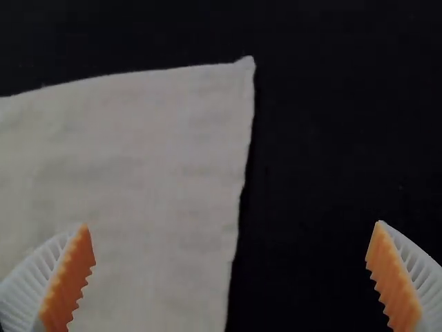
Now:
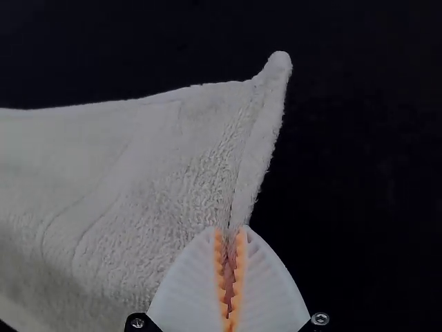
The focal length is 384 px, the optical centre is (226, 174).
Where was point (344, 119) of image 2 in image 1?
[268, 101]
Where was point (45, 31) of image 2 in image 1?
[35, 71]
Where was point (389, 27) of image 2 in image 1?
[299, 35]
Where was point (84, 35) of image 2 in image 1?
[71, 71]
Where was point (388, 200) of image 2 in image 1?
[304, 146]
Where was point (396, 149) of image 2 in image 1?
[307, 114]
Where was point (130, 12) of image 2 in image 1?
[106, 50]
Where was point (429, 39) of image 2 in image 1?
[331, 38]
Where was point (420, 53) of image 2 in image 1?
[323, 49]
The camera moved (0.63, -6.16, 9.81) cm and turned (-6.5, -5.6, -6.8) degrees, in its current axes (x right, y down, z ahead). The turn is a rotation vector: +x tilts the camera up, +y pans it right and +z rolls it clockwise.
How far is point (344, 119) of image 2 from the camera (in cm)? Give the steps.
Same point in image 1: (268, 101)
Lens distortion: too large to triangulate
Estimated depth ~ 22.4 cm
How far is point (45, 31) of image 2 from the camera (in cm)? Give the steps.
Same point in image 1: (35, 71)
Lens distortion: too large to triangulate
Estimated depth ~ 37.8 cm
